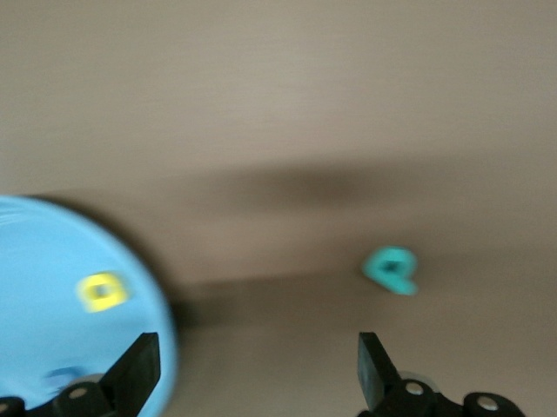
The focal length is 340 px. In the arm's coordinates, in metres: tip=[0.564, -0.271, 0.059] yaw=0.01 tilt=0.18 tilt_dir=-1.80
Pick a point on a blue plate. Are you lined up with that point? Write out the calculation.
Blue plate: pixel (52, 252)
Going straight down, the gripper lands at: (269, 278)
Error right in the picture: about -0.142 m
Error up in the picture: about 0.023 m
Picture right, in the arm's axes = (cos(yaw), sin(yaw)) = (cos(0.01), sin(0.01)) = (1.000, 0.010)
Picture up, in the arm's axes = (-sin(yaw), cos(yaw)) = (-0.010, 1.000)
Move = error right * picture right + error up * picture up = -0.142 * (1.000, 0.010) + 0.023 * (-0.010, 1.000) = (-0.142, 0.022) m
Target = tip + move = (0.564, -0.271) + (-0.142, 0.022) = (0.422, -0.249) m
Length of the move = sqrt((-0.142)^2 + 0.022^2) = 0.144 m
Lined up (within 0.02 m)? 0.144 >= 0.02, so no
